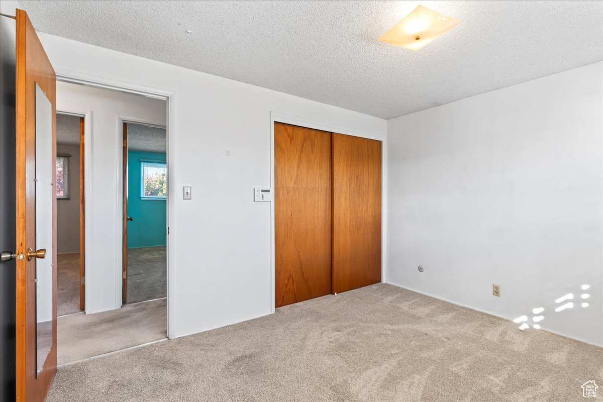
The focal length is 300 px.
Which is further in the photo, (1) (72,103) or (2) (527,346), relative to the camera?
(1) (72,103)

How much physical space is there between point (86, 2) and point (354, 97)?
2.31 meters

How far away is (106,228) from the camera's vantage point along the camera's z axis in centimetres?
304

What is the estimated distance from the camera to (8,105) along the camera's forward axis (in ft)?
4.84

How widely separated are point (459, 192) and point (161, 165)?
6336 millimetres

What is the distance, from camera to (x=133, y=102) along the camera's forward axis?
3189 millimetres

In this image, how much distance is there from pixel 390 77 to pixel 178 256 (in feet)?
7.75

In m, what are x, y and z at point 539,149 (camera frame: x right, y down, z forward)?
(2.10, -0.45, 2.66)

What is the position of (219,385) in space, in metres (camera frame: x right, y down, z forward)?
(-0.50, 1.13, 1.84)

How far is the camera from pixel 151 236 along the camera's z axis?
6988 mm

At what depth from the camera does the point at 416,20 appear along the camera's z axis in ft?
5.47

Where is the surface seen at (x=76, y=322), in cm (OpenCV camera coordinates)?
(-205, 110, 274)

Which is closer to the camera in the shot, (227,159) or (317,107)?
(227,159)

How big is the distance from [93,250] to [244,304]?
1.60 meters

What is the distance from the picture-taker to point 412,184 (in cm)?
373

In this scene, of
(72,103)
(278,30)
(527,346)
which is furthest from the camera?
(72,103)

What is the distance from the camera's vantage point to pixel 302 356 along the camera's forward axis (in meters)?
2.16

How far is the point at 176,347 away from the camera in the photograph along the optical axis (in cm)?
229

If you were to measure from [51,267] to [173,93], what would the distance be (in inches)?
59.1

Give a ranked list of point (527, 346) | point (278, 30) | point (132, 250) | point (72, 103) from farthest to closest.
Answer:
point (132, 250) > point (72, 103) > point (527, 346) > point (278, 30)

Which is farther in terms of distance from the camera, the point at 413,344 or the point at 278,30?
the point at 413,344

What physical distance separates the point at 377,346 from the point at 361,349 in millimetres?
147

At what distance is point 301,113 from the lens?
10.6 ft
